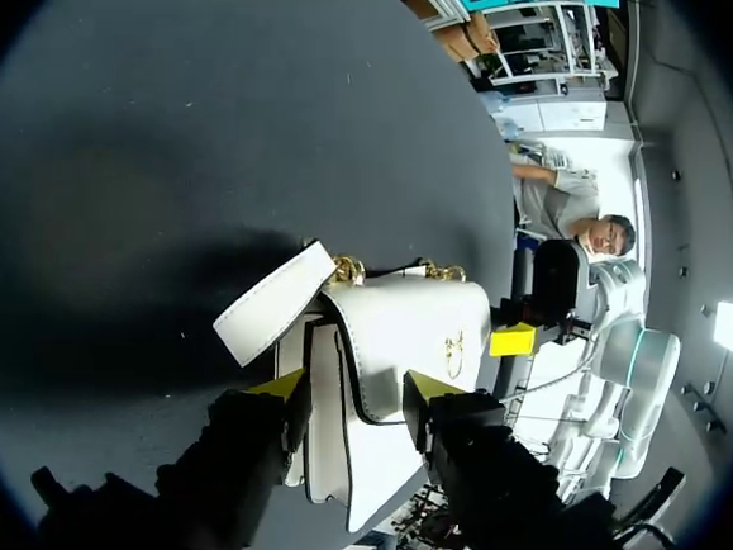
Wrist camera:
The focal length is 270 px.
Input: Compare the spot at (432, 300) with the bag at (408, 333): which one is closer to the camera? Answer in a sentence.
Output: Of the spot at (432, 300) and the bag at (408, 333), the shallower in depth is the bag at (408, 333).
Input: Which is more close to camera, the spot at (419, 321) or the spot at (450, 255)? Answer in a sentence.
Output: When the spot at (419, 321) and the spot at (450, 255) are compared by distance to the camera, the closer is the spot at (419, 321).
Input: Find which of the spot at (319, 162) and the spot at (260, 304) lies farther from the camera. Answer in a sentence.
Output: For the spot at (319, 162) versus the spot at (260, 304), the deeper object is the spot at (319, 162).
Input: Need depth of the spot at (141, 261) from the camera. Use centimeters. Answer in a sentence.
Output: Relative to the camera, the spot at (141, 261) sits at a depth of 7.9 cm.
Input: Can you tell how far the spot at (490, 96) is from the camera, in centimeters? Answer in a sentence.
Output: The distance between the camera and the spot at (490, 96) comes out to 260.6 cm.
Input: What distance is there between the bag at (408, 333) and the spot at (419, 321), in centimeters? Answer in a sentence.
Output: The direct distance between the bag at (408, 333) and the spot at (419, 321) works out to 1.3 cm.
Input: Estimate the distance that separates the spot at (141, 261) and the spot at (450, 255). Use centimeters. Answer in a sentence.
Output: A string stretched from the spot at (141, 261) to the spot at (450, 255) would measure 27.9 cm.
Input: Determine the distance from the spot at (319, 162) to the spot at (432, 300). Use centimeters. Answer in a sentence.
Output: Going straight from the spot at (319, 162) to the spot at (432, 300) covers 10.4 cm.
